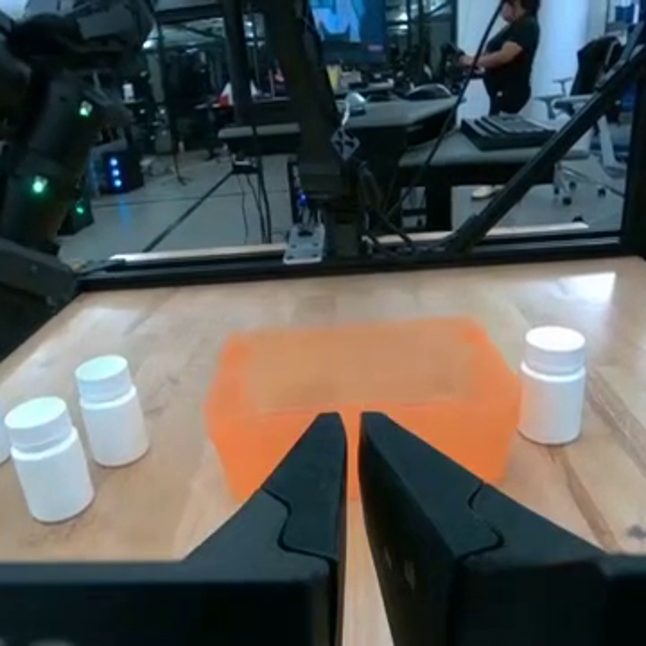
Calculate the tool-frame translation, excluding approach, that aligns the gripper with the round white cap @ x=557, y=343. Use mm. Right by 157 mm and down by 79 mm
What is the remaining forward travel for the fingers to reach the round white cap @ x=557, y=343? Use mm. ~247 mm
